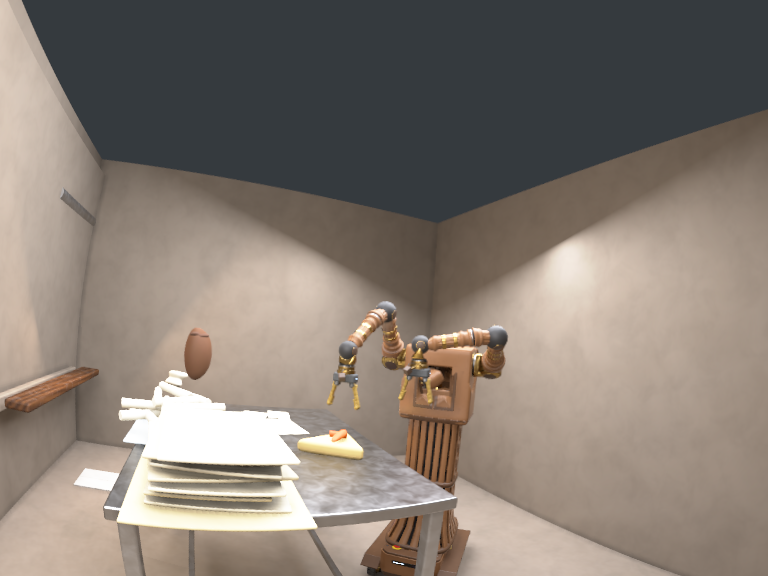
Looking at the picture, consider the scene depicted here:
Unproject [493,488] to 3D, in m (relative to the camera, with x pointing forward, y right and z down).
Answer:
(2.709, 0.872, 1.597)

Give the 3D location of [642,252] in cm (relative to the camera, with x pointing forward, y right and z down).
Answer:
(190.2, 150.9, -20.7)

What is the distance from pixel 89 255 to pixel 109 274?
256mm

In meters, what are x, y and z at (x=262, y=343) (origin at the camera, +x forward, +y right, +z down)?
(3.197, -1.047, 0.478)

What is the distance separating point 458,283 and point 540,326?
1122mm

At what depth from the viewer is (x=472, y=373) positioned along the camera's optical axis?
5.648 feet

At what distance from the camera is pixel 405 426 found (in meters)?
3.728

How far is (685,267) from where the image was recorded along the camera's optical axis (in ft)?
5.360

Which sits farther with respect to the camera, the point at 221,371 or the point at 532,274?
the point at 221,371

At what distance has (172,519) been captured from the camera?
2.137 feet

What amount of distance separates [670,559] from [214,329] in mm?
3612

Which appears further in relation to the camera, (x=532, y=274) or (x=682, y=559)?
(x=532, y=274)

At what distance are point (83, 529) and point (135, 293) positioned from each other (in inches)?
76.89

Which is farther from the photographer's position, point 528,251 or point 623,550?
point 528,251

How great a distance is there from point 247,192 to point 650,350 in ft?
10.781

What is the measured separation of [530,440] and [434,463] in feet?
3.889

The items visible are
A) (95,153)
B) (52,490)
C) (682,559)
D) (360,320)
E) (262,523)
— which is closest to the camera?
(262,523)

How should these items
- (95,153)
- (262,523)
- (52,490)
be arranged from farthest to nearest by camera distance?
(95,153)
(52,490)
(262,523)

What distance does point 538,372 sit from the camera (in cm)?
254.3

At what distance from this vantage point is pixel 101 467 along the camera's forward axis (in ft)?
6.831

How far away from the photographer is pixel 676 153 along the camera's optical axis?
169.0 cm

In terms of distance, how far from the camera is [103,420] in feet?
8.271

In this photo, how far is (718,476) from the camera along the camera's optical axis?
1235mm
